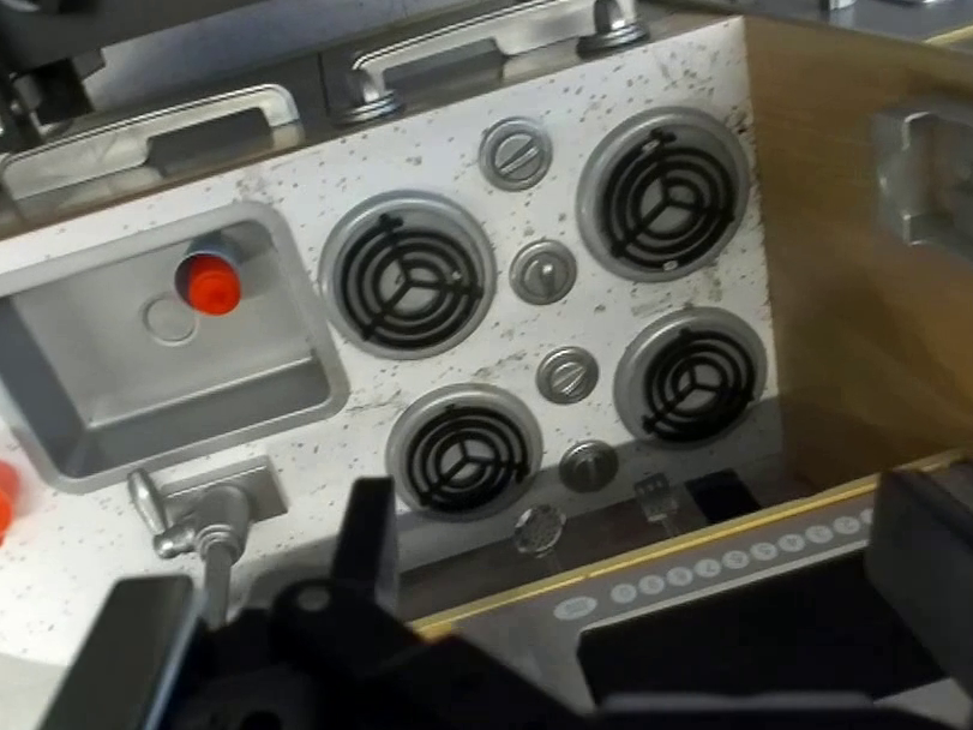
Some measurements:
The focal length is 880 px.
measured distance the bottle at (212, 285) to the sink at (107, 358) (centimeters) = 17
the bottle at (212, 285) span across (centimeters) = 5
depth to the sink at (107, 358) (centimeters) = 72
